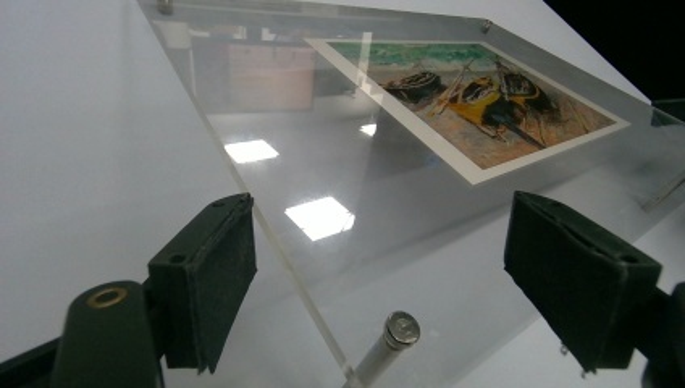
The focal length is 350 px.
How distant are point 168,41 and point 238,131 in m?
0.07

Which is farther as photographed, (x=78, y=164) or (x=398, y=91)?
(x=398, y=91)

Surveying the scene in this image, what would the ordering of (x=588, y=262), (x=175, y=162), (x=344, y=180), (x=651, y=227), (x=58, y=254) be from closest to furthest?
(x=588, y=262)
(x=58, y=254)
(x=175, y=162)
(x=344, y=180)
(x=651, y=227)

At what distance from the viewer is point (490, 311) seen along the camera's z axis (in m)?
0.17

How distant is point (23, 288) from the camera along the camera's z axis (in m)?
0.11

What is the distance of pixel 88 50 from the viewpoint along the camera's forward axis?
0.566ft

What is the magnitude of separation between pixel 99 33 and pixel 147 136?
0.239ft

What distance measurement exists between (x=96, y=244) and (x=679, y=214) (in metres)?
0.42

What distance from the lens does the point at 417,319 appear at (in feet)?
0.52

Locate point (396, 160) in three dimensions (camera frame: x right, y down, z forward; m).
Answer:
(0.032, -0.020, 0.209)

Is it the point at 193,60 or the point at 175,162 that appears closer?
the point at 175,162

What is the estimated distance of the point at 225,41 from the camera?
0.21 meters

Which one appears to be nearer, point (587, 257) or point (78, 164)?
point (587, 257)

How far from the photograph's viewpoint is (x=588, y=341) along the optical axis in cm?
7.0

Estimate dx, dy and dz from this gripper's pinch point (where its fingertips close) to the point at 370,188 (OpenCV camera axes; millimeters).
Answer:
(6, -11, 76)

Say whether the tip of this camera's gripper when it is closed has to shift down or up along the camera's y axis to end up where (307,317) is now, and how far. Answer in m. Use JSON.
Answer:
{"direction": "down", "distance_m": 0.042}

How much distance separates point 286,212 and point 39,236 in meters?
0.09

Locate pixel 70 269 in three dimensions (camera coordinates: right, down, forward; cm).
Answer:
(-9.4, 2.6, 12.0)

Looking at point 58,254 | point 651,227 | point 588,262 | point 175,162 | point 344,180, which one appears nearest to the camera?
point 588,262

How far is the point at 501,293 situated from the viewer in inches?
7.22

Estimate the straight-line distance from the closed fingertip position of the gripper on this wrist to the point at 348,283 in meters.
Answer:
0.05

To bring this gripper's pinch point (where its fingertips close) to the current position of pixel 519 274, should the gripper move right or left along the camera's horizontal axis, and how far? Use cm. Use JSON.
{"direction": "right", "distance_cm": 3.6}

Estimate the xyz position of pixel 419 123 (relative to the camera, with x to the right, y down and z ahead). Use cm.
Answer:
(3.5, -3.2, 15.9)

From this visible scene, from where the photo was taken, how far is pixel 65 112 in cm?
15.1

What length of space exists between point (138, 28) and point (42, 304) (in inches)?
6.00

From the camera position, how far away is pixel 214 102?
0.18 meters

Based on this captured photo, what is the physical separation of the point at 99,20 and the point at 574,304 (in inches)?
9.51
